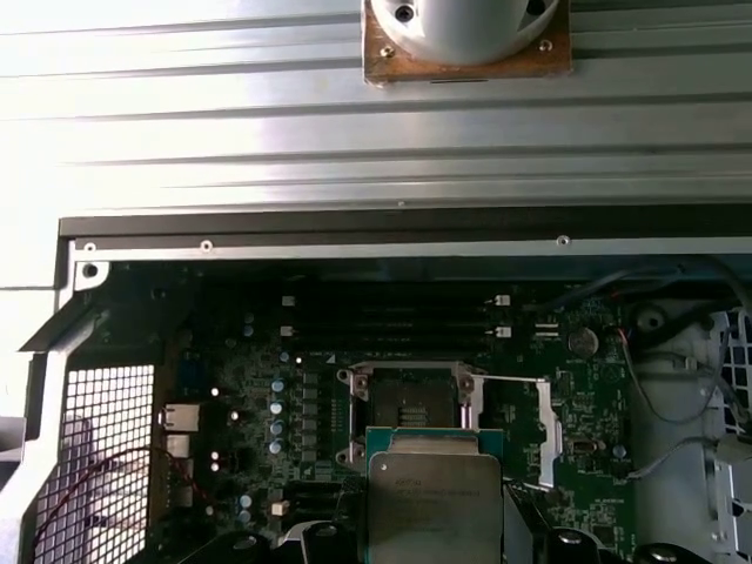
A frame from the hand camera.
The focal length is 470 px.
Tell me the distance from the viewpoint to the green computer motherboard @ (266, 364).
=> Approximately 32.8 centimeters.
